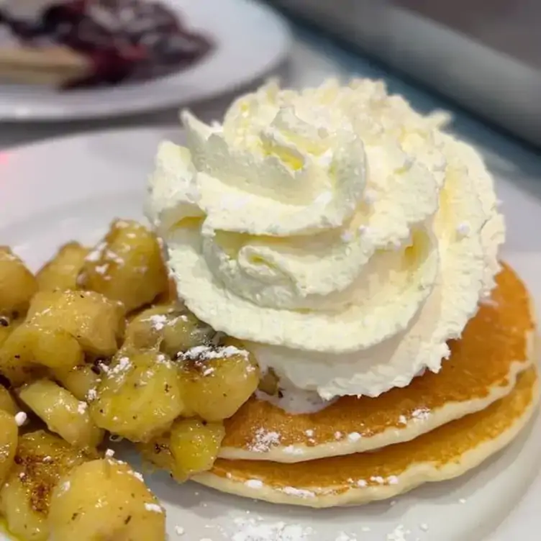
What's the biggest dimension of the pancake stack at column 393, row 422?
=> 4.2 inches
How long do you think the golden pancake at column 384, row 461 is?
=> 4.0 inches
